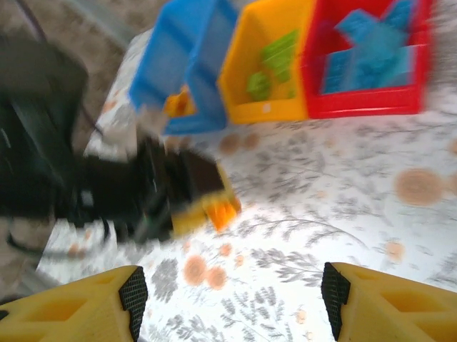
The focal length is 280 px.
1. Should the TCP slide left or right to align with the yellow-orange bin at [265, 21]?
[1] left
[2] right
2
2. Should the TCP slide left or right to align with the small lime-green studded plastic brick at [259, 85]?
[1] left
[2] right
2
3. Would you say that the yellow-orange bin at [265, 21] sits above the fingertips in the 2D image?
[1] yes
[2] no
1
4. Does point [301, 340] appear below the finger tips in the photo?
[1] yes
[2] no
1
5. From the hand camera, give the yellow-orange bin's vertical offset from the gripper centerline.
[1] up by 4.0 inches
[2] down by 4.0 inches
1
